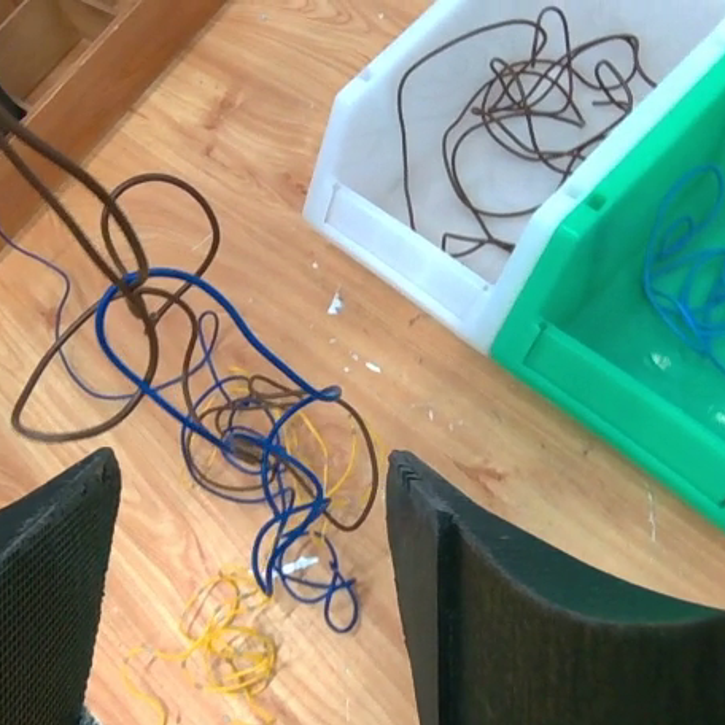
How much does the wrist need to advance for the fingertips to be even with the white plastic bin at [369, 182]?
21.9 centimeters.
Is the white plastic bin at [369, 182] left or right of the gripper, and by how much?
Right: 5.0 centimeters.
